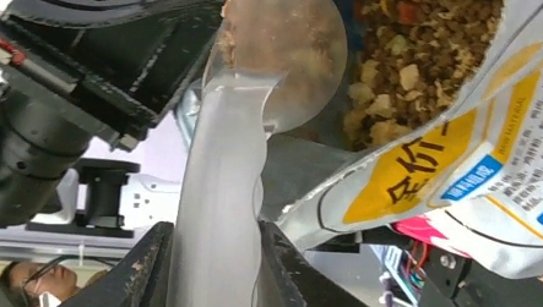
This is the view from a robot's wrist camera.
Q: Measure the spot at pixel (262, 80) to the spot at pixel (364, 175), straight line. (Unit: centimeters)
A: about 7.7 cm
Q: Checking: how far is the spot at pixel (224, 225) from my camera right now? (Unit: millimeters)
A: about 132 mm
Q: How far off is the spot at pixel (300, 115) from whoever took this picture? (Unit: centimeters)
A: about 19.3 cm
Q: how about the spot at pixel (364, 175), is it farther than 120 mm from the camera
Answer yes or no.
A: yes
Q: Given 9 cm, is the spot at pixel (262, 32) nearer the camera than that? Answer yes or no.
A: no
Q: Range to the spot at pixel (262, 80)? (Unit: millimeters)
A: about 172 mm
